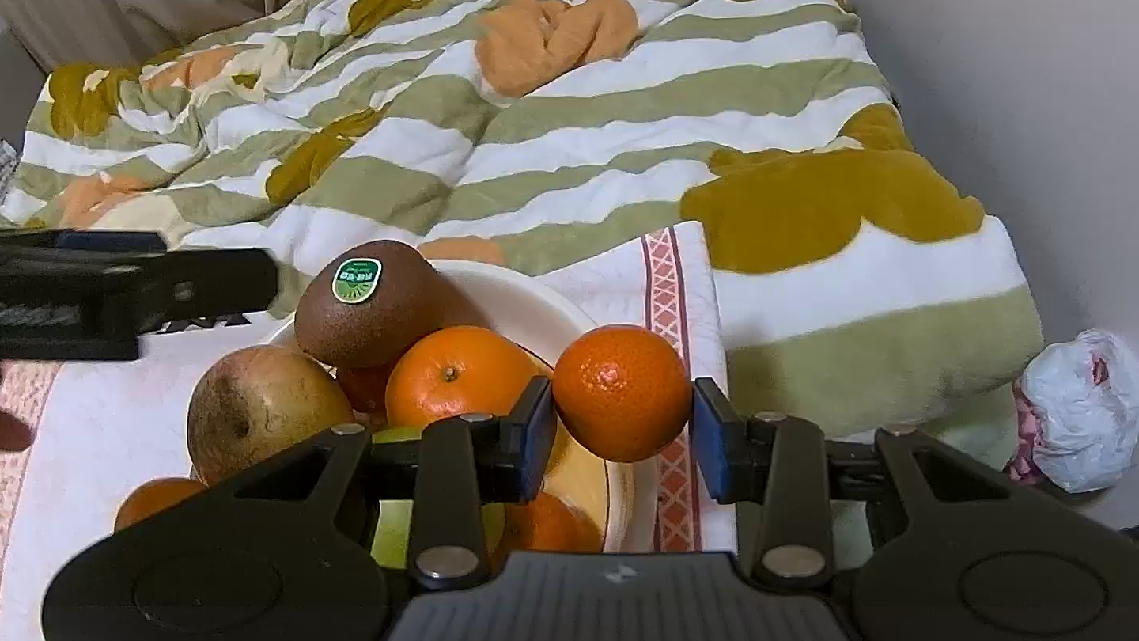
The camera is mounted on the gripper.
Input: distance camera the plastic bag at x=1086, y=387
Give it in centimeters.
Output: ~42.6 cm
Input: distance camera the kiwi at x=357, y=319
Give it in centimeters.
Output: ~20.1 cm
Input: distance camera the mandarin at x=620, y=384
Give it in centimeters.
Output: ~13.1 cm
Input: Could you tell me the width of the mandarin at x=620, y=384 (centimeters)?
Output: ~3.1 cm
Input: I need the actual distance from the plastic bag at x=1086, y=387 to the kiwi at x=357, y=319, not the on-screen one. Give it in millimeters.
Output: ~598 mm
